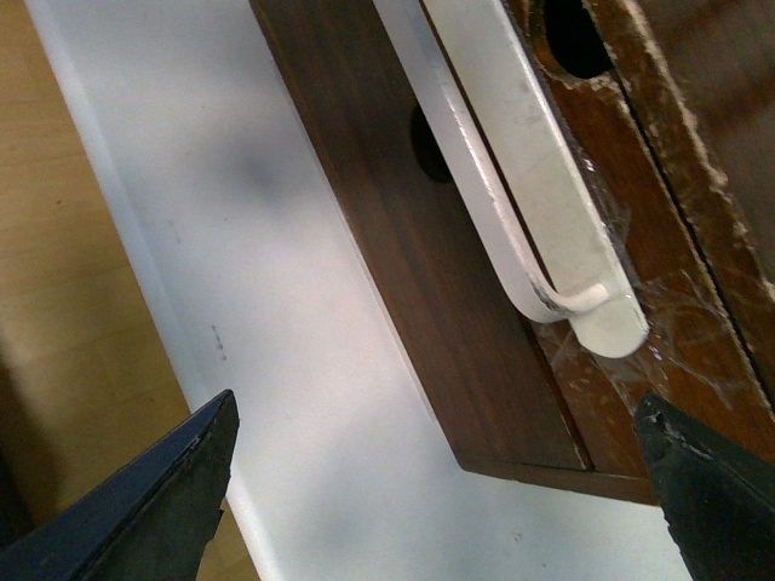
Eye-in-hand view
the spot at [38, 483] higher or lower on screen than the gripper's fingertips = lower
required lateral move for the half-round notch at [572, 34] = right
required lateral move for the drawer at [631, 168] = right
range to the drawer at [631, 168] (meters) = 0.15
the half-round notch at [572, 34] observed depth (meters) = 0.16
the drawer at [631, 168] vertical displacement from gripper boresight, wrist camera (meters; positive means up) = 0.03
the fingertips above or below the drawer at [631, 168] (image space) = below
